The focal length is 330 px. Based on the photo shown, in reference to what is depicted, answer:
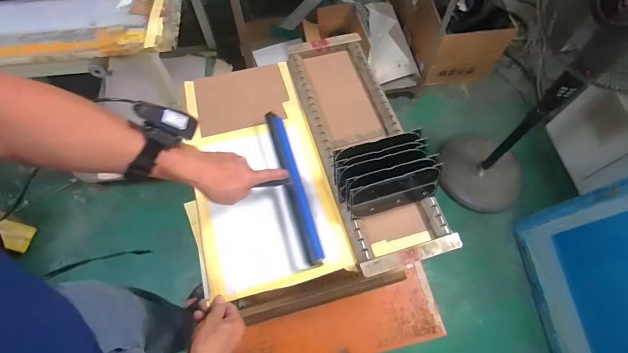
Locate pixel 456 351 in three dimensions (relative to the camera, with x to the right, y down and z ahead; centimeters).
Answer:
(53.6, 65.8, 122.8)

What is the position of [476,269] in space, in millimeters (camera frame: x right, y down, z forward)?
(672, 383, 1346)

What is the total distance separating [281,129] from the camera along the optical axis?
2.172 feet

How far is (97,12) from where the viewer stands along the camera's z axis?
72.4 cm

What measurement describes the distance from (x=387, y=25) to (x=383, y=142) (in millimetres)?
1423

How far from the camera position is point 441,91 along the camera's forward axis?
5.727 feet

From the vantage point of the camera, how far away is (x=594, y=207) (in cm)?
108.2

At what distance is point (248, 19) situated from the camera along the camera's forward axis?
1798 millimetres

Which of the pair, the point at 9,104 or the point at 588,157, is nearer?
the point at 9,104

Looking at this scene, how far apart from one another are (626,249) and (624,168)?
28.9 centimetres

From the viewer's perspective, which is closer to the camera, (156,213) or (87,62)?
(87,62)

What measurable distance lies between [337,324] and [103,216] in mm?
1203

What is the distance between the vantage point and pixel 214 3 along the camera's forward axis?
2.137 meters

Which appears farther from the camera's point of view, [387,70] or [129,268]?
[387,70]

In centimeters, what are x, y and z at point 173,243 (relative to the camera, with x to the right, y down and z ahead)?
(-59.8, 28.5, 138.7)

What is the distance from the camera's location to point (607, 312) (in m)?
1.045

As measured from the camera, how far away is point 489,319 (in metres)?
1.250

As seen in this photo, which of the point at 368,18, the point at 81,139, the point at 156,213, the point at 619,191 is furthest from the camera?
the point at 368,18

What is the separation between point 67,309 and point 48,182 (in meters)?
1.406

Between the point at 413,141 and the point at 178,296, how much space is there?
3.664 feet

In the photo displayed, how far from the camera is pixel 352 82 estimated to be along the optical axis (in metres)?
0.757

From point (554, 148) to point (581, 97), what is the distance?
24.7 cm

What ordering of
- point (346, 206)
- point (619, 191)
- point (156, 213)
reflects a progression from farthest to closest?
point (156, 213)
point (619, 191)
point (346, 206)
